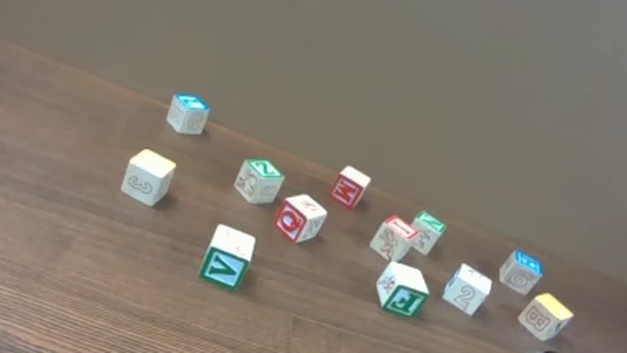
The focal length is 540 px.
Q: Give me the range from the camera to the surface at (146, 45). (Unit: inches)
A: Around 23.0 inches.
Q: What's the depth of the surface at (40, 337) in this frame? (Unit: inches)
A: It's 11.0 inches away.
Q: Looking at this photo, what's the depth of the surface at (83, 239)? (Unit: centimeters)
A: Looks like 36.0 centimeters.
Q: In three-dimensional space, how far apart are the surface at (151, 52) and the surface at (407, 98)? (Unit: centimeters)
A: Estimated: 28.9 centimeters.
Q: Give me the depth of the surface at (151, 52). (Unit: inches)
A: About 23.1 inches.
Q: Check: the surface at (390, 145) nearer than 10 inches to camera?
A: no
